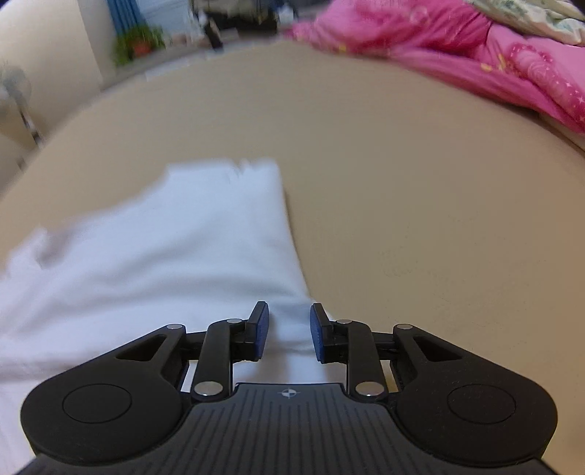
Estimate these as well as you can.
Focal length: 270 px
measured depth of point 309,174	11.0 in
point 355,85 distance from viewpoint	18.5 in
camera range to point 109,278	6.7 in
point 155,345 depth from viewpoint	3.2 in
closer to camera (point 369,19 vs point 302,380)	point 302,380
